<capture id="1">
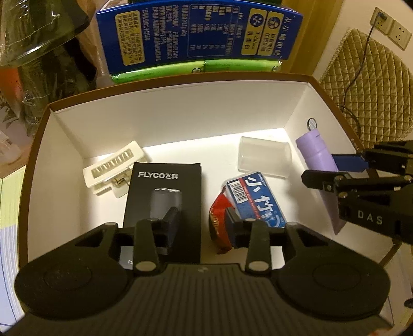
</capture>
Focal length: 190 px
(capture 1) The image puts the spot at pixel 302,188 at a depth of 25.6 cm.
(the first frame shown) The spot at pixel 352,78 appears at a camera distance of 50.2 cm.
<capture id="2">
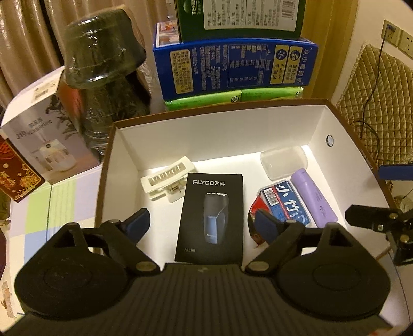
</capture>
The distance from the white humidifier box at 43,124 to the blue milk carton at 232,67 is 31.1 cm.
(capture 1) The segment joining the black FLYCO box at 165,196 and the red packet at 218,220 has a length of 5.9 cm.
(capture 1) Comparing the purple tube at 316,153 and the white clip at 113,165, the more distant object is the white clip.
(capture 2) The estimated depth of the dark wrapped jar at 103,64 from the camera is 18.7 cm.
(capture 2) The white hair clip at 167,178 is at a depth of 28.7 cm.
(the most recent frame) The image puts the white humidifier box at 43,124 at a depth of 22.1 cm.
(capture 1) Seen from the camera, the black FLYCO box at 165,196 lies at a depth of 19.1 cm.
